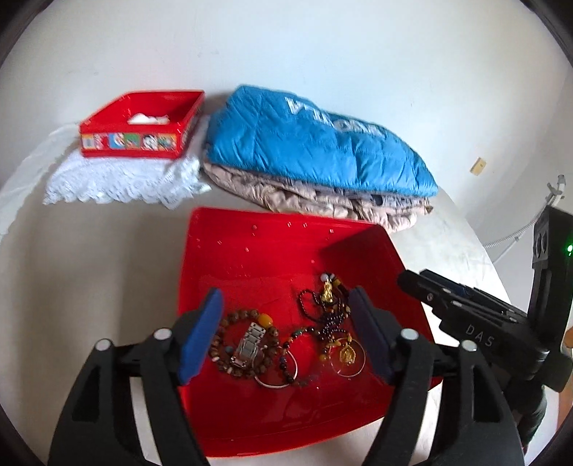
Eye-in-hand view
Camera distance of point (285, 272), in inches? Point (285, 272) sits about 11.0 in away.
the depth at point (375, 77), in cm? Estimated at 47.1 cm.
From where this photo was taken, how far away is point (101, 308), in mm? The camera is 171 mm from point (101, 308).
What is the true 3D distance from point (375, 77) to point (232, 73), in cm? Around 38.3 cm.
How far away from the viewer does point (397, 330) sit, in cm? It's 7.7 cm away.
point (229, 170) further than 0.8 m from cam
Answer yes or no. no
